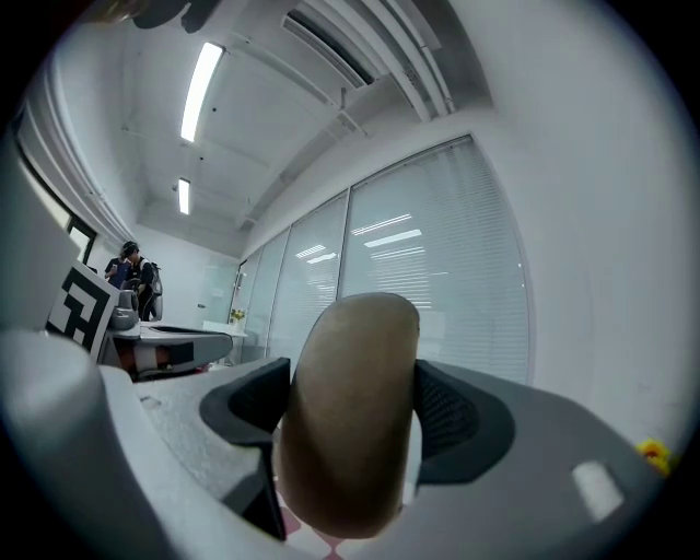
Input: Which object lies further away from the lens, the spot at pixel (207, 216) or the spot at pixel (230, 163)?
Output: That would be the spot at pixel (207, 216).
Input: Can you tell me whether the spot at pixel (442, 173) or the spot at pixel (461, 326) is closer to the camera?
Output: The spot at pixel (461, 326) sits closer.
Input: Please report the distance between the lens and the spot at pixel (298, 198). Answer in m.
Output: Maybe 2.24 m.
